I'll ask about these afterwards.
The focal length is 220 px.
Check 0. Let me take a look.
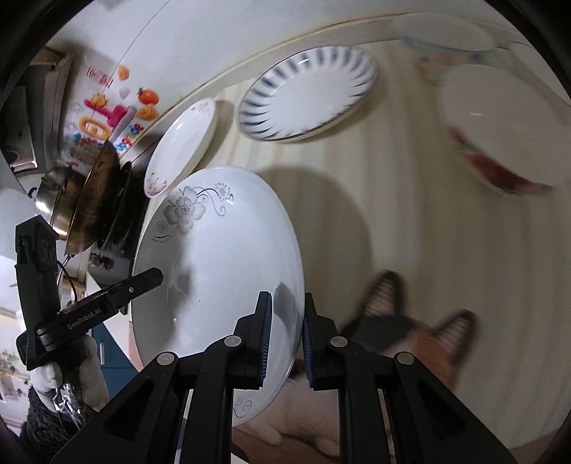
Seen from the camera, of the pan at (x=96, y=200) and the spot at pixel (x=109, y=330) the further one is the spot at pixel (x=109, y=330).
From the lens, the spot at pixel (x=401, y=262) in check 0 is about 14 cm away.
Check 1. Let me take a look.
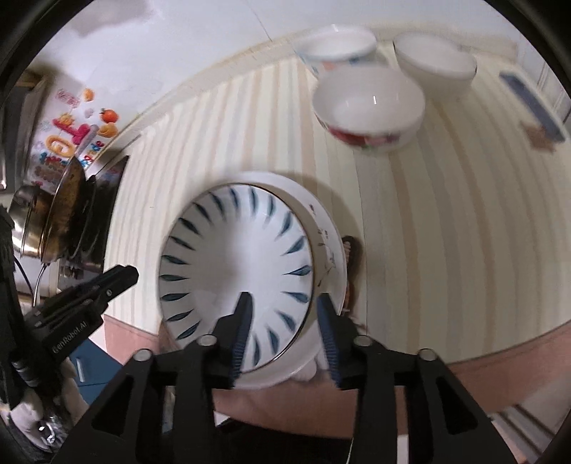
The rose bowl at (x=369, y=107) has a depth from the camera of 22 cm.
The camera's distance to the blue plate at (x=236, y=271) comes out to 22 cm.
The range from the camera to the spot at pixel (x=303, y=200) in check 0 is 20 cm.
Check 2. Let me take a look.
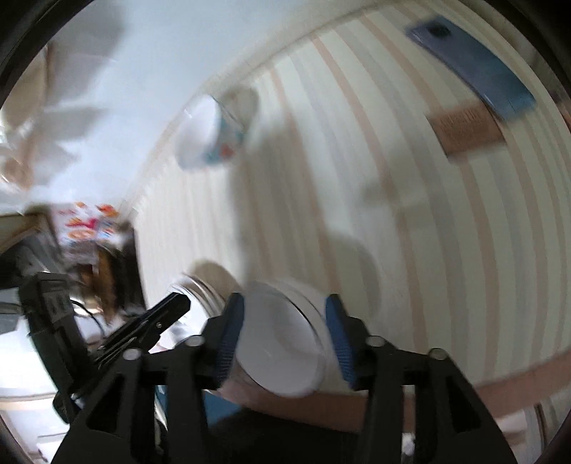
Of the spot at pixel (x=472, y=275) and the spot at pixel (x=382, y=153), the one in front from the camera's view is the spot at pixel (x=472, y=275).
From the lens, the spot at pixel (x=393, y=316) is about 19 cm away.
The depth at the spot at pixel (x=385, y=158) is 19 cm.
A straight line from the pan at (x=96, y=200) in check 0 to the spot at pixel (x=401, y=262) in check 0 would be 50 cm long.
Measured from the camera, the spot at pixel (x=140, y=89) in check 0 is 33 cm away.
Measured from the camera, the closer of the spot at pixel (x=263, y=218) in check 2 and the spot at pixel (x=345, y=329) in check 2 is the spot at pixel (x=345, y=329) in check 2.
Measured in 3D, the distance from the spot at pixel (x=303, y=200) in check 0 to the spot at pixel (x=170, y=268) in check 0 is 14 cm.
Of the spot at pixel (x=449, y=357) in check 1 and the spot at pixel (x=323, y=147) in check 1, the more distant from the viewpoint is the spot at pixel (x=323, y=147) in check 1.
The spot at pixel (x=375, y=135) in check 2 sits 19 cm from the camera.
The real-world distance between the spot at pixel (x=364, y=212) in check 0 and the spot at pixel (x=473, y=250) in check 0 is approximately 9 cm.
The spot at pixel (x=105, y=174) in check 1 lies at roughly 50 cm from the camera.
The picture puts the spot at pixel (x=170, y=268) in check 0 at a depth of 18 cm.
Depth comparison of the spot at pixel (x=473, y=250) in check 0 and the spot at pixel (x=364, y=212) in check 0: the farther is the spot at pixel (x=364, y=212) in check 0.
